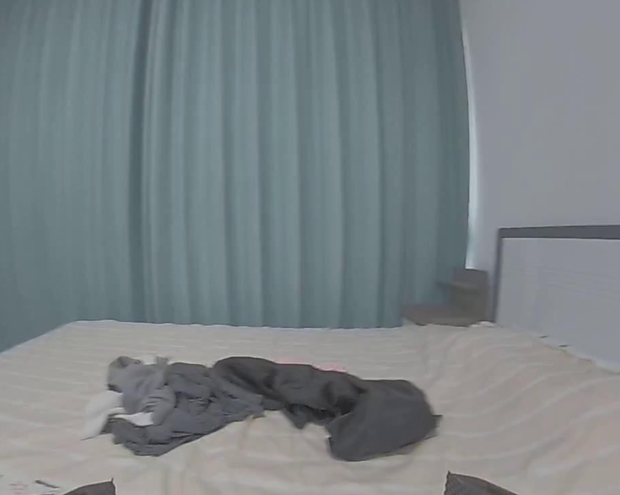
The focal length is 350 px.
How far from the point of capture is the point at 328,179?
1770 millimetres

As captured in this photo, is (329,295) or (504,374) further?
(329,295)

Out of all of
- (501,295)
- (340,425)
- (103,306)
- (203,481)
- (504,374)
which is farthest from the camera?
(103,306)

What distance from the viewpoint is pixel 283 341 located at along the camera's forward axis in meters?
1.230

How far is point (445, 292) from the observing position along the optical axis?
1881 millimetres

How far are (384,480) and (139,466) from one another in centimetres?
39.4

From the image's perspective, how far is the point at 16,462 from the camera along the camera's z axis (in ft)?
1.280

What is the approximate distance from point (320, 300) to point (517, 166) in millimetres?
1117

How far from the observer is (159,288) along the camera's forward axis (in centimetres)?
169.3

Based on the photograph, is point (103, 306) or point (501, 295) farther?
point (103, 306)

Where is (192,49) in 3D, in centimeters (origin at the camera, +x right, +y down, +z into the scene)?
(-58.9, -106.7, 171.0)

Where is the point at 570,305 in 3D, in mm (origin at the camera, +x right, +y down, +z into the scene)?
(874, 157, 1022)

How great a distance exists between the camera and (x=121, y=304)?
1694mm

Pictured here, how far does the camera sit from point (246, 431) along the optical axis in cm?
59.3

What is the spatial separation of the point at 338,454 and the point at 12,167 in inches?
89.01

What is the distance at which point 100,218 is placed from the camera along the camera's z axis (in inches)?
66.23

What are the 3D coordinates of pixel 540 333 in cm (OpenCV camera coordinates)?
(86.4, 28.4, 116.1)

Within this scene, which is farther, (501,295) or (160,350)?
(501,295)

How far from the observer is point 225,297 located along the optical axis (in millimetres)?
1731

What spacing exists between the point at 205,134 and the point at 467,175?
1379 millimetres

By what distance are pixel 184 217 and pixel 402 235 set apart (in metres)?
1.124

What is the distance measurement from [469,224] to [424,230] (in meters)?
0.263

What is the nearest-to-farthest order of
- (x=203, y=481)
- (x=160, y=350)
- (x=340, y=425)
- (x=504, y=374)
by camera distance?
(x=203, y=481)
(x=340, y=425)
(x=504, y=374)
(x=160, y=350)
